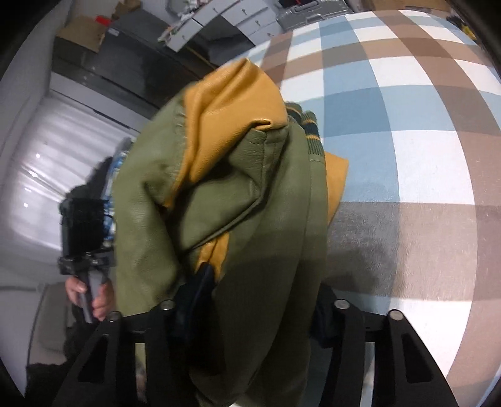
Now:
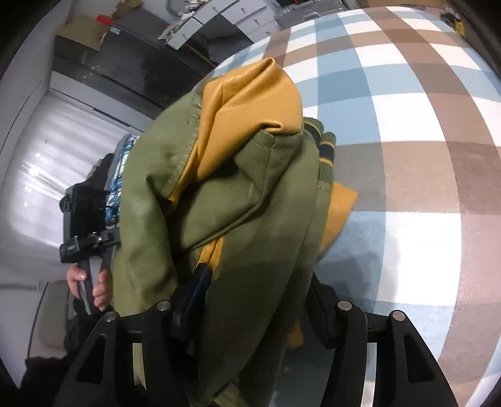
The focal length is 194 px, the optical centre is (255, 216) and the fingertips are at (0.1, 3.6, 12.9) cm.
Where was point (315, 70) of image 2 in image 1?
[321, 77]
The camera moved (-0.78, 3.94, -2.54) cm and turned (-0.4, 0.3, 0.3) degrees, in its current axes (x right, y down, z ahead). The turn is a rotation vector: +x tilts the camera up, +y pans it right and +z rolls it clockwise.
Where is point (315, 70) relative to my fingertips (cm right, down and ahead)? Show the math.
Same point in image 1: (321, 77)
Lens distortion: too large to triangulate
Depth by eye ≈ 18.4 cm
Right of the camera ≈ 7.5 cm
Down from the camera ≈ -18.3 cm
Offset = (right, down, depth) − fingertips = (7.5, -18.3, 18.4) − (0.1, 3.6, 12.9) = (7.4, -21.9, 5.5) cm
Between the fingers? no
